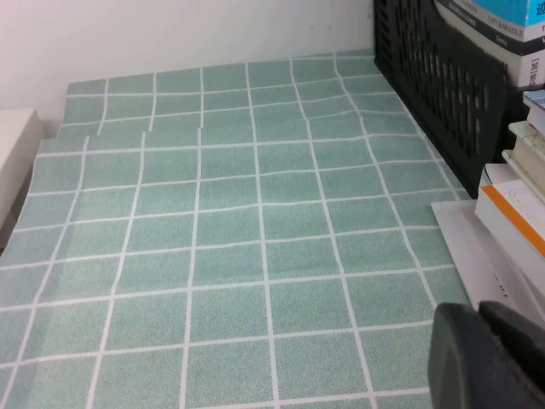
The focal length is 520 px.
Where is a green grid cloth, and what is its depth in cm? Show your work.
Pixel: (238, 221)
Edges: (15, 229), (437, 229)
Size in the image = 437 − 15 = 422 px
Real size ≈ 30.7 cm
Distance from the camera = focal length × real size / size in the image = 520 × 30.7 / 422 = 37.8 cm
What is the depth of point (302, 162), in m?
0.433
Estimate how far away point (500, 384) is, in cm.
8.1
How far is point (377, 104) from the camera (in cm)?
50.2
